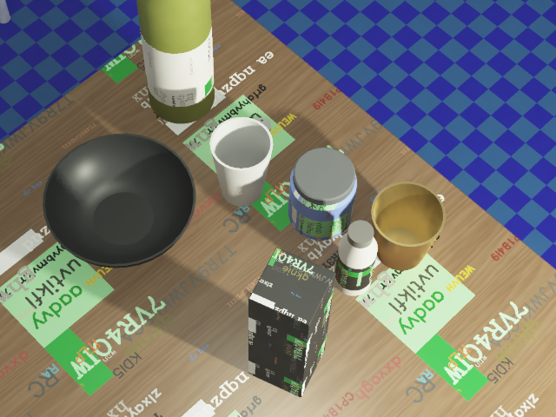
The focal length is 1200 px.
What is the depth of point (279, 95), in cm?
161.1
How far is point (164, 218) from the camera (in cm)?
150.9
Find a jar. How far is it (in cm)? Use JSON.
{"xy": [321, 194], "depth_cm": 142.1}
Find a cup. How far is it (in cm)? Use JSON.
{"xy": [241, 152], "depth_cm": 151.7}
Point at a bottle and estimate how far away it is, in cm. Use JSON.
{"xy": [356, 259], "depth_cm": 138.9}
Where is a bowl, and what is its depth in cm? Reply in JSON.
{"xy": [119, 200], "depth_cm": 152.4}
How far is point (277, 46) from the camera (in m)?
1.651
